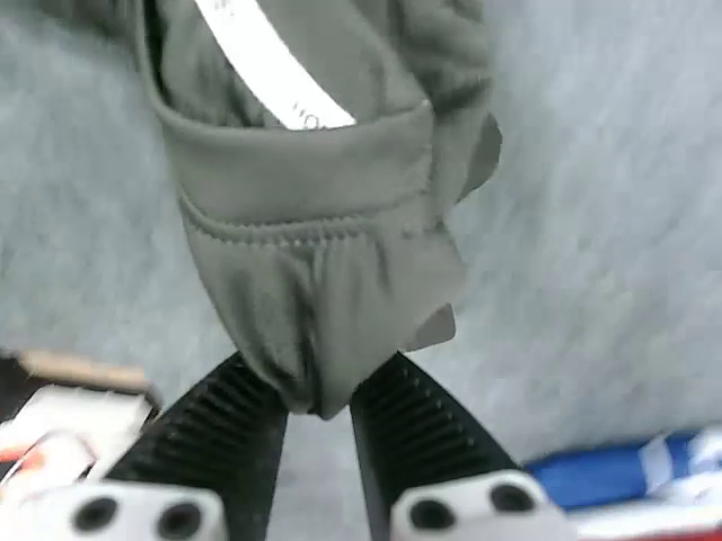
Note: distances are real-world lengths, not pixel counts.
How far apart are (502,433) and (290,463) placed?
0.11 m

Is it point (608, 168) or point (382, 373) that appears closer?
point (382, 373)

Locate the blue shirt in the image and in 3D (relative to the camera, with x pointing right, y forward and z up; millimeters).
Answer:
[632, 472], at (133, 247, -101)

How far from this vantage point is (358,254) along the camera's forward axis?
11.6 centimetres

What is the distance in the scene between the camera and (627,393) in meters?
0.25

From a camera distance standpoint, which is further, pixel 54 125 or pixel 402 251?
pixel 54 125

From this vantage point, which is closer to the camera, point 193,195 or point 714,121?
point 193,195

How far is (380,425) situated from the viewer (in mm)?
100

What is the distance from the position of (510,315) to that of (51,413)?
226 mm

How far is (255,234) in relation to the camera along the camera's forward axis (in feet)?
0.36

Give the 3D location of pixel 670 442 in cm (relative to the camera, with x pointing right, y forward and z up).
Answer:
(15.4, 25.1, -8.8)

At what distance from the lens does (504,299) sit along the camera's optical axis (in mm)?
229

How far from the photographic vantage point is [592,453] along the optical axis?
257 mm

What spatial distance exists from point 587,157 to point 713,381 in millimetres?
138

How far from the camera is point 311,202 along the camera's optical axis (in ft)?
0.37

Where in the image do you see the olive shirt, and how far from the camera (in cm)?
(316, 225), 11.3 cm

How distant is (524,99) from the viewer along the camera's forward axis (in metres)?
0.19

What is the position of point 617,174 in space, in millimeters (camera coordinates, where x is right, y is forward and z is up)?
(103, 203, 35)

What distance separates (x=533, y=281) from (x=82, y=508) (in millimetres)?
193
